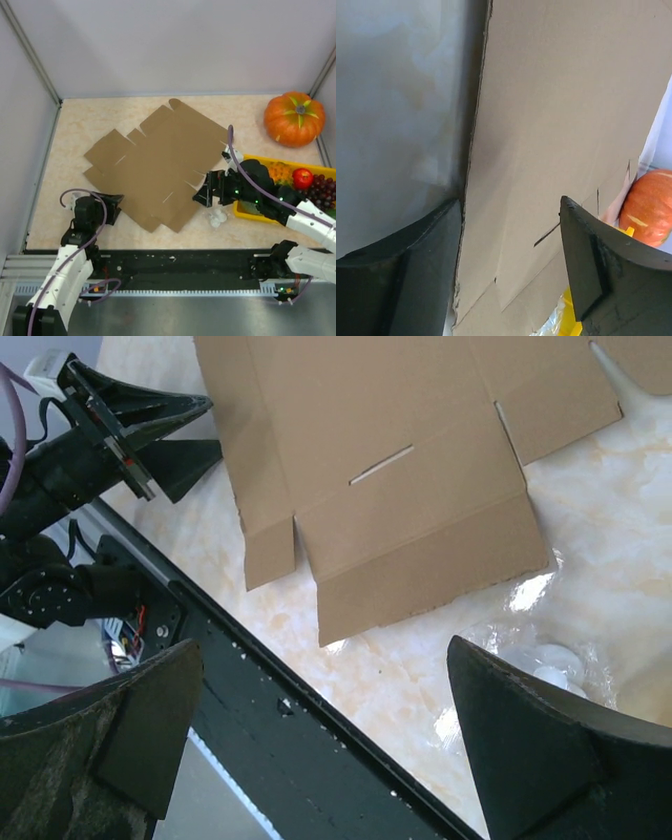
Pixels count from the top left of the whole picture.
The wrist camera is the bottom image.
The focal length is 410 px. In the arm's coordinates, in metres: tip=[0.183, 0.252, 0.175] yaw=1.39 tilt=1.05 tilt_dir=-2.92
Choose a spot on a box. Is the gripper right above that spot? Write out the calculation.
Box: pixel (399, 473)
Spot straight below the gripper: (462, 632)
Gap right in the picture ≈ -0.044 m
Gap up in the picture ≈ 0.119 m
Picture right, in the arm's axes = (cos(yaw), sin(yaw)) = (cos(1.39), sin(1.39)) = (0.180, 0.984)
Picture up, in the arm's axes = (-sin(yaw), cos(yaw)) = (-0.984, 0.180)
Move = gap right × picture right + gap up × picture up = -0.044 × (0.180, 0.984) + 0.119 × (-0.984, 0.180) = (-0.125, -0.022) m
New position = tip + move = (0.183, 0.252) + (-0.125, -0.022) = (0.058, 0.230) m
Distance to move = √((-0.125)² + (-0.022)²) = 0.127 m
Lined up (within 0.02 m)? 0.127 ≥ 0.02, so no
